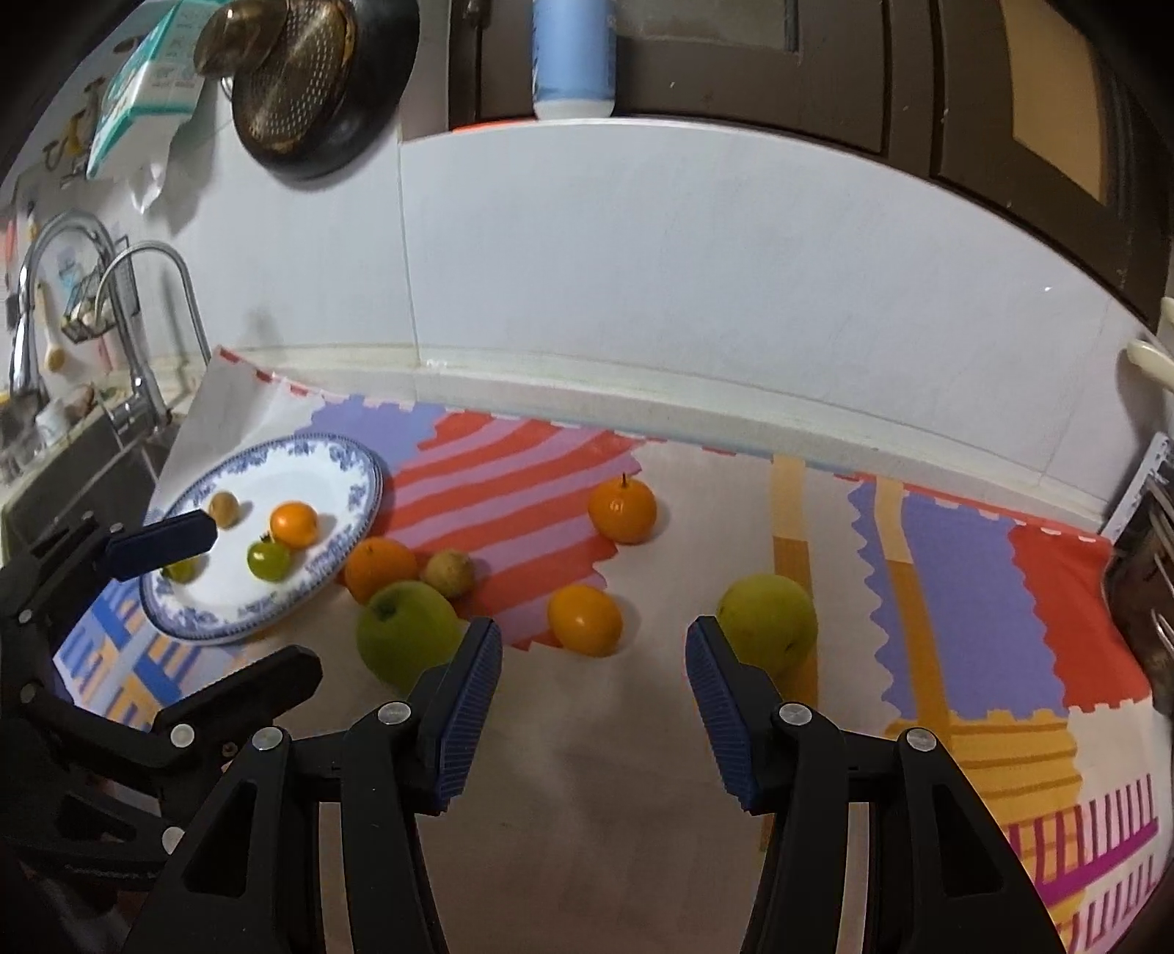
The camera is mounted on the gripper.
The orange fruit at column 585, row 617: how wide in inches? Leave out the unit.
1.5
